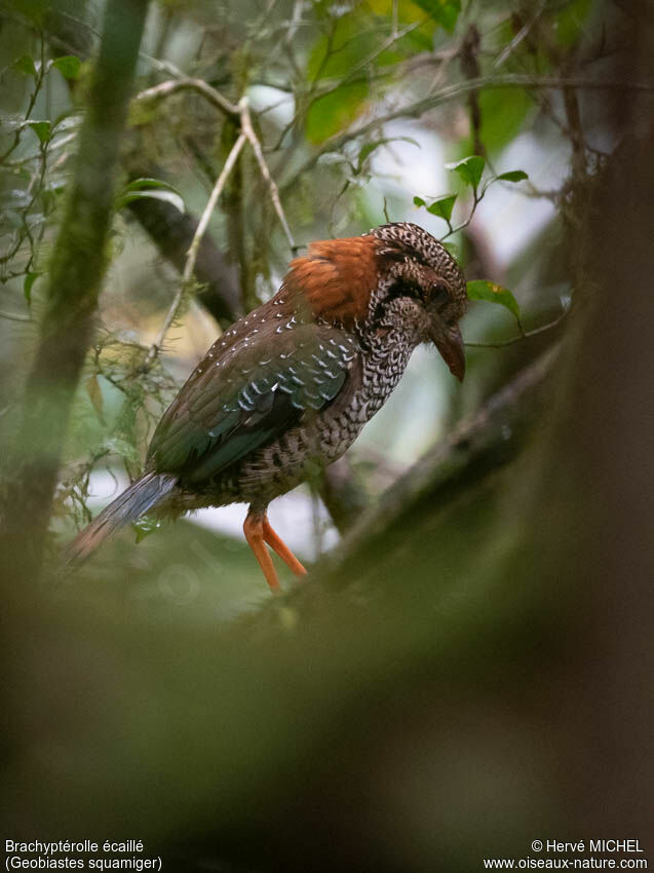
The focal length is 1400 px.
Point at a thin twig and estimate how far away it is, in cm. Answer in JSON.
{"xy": [196, 248], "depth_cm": 76.5}
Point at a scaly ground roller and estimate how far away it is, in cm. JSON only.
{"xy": [297, 382], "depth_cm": 71.2}
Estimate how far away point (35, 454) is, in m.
0.503
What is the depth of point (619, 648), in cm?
44.1
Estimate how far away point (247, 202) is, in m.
0.884
